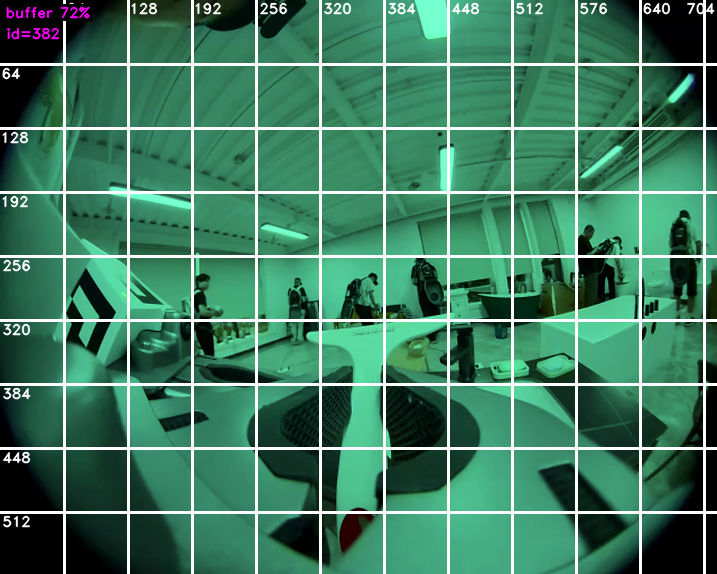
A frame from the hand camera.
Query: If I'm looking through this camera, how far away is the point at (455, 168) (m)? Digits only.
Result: 2.13
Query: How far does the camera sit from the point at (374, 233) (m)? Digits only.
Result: 4.13
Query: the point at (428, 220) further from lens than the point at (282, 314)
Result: no
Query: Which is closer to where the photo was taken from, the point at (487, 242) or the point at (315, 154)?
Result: point at (315, 154)
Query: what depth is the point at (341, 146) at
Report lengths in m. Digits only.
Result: 1.68
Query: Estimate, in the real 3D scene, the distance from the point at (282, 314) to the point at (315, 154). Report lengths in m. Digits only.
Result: 4.18
